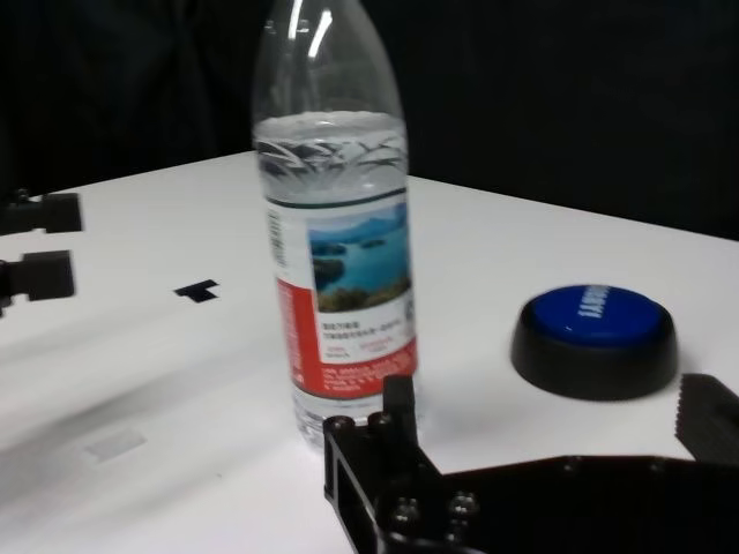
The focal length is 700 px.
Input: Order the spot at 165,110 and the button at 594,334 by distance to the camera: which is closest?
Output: button at 594,334
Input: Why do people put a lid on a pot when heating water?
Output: A lid traps heat, so the water boils faster.
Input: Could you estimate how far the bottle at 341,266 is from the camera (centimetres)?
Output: 28.0
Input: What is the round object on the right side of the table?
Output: A blue push button
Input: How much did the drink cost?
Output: The photo doesn't show a price, so I can't tell.
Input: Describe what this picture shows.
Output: A clear plastic bottle with a red, white and blue label and a blue button on a black base sit on a white table, with black gripper parts at the edges.
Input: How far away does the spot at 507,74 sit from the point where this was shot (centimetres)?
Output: 63.7
